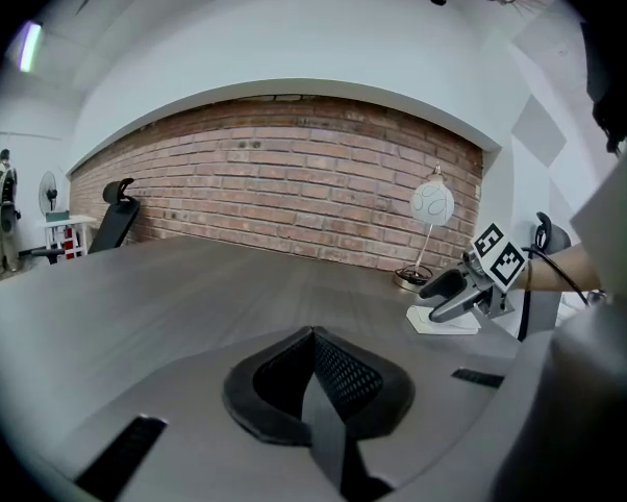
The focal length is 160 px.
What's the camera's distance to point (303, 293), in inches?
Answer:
13.8
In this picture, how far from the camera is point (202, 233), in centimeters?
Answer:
67.8
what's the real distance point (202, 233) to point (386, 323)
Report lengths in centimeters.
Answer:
82.9
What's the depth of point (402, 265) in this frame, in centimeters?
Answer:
62.5
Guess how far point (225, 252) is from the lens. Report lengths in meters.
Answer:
0.537
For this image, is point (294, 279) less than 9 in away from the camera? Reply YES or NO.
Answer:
NO
